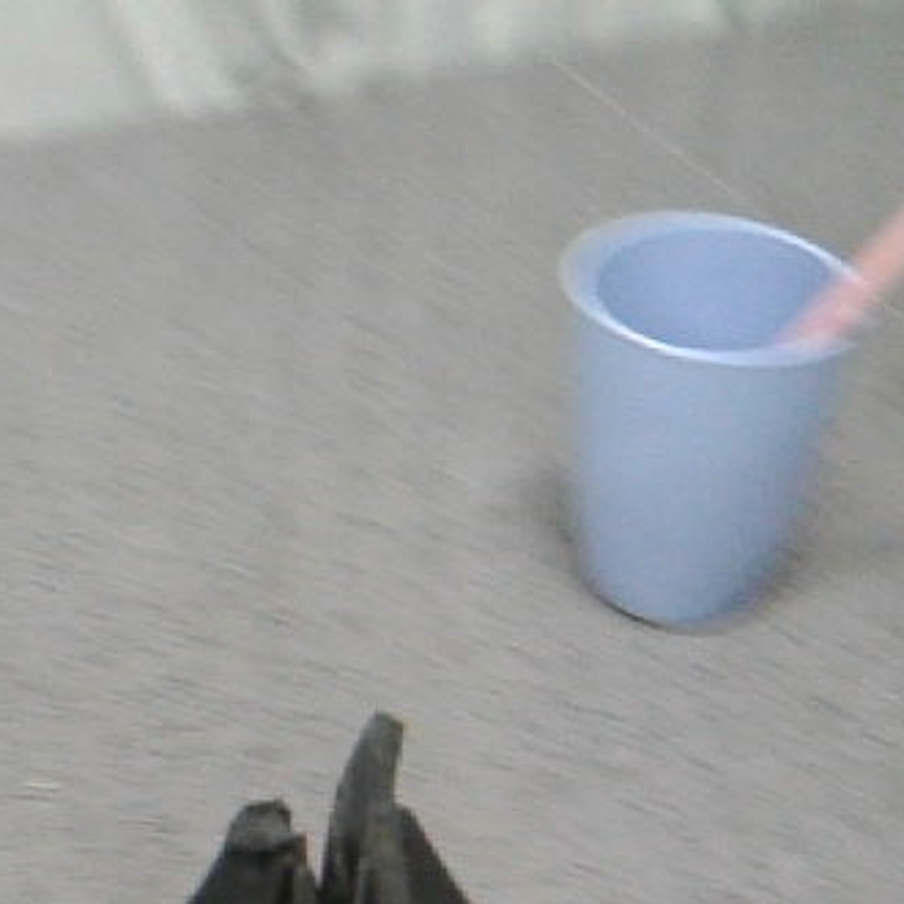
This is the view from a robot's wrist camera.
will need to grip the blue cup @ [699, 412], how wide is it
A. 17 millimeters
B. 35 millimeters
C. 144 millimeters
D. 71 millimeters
D. 71 millimeters
